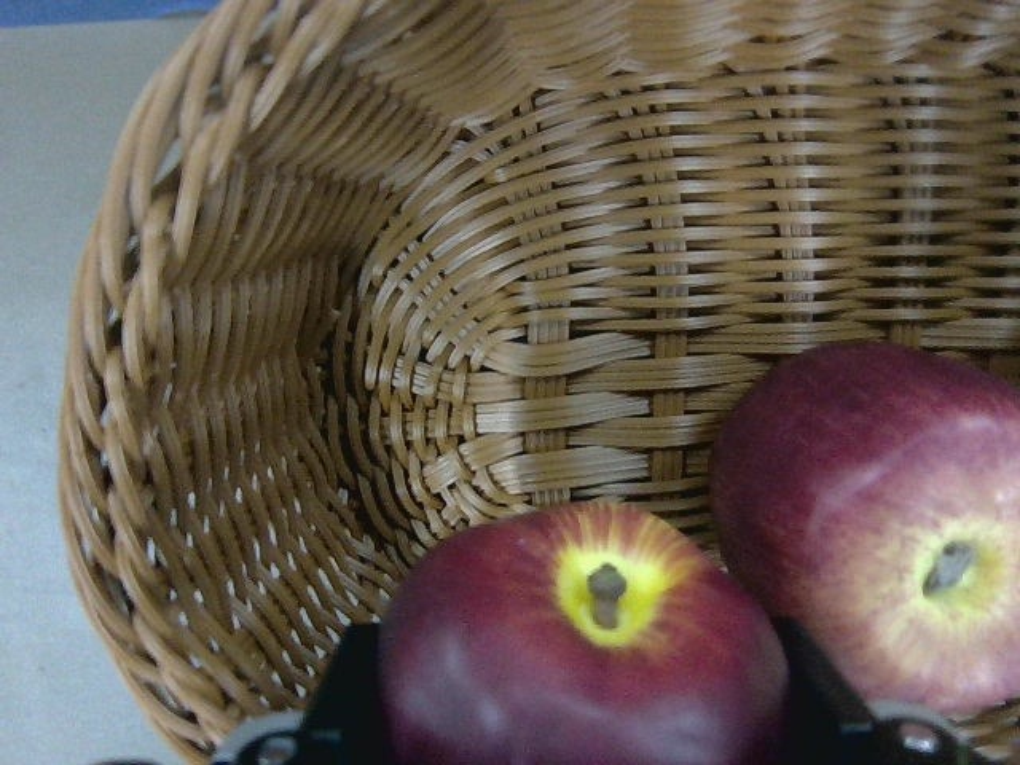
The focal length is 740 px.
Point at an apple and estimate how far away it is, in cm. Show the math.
Pixel: (571, 633)
Edges: (380, 633), (775, 633)
Apparent span = 775 - 380 = 395 px
Physical span ~ 7.1 cm
Distance from the camera = focal length * physical span / apparent span = 740 * 7.1 / 395 = 13.3 cm
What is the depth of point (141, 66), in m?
0.18
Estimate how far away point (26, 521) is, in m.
0.21
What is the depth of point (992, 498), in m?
0.14
